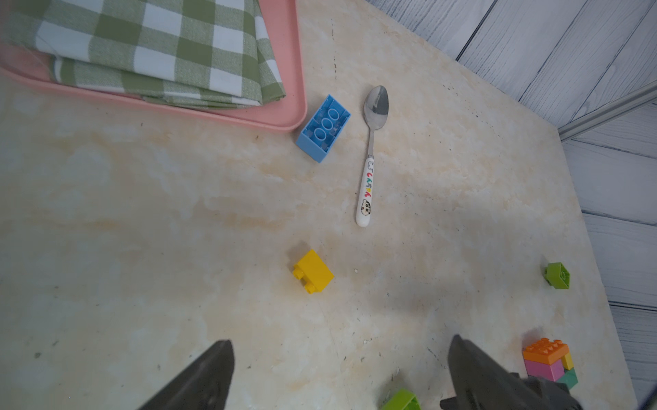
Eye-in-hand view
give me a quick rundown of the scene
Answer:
A beige, stone-look tabletop with toy building bricks scattered around, including a small stack at the lower right. There's a piece of cutlery near the upper middle and a tray holding a folded checked cloth at the top left. Dark gripper fingers show at the bottom edge.
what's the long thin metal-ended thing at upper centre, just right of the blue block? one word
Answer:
Spoon
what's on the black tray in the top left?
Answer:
The tray is pink, not black, and it has a folded green and white checked cloth on it.
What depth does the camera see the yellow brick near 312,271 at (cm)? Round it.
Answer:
20
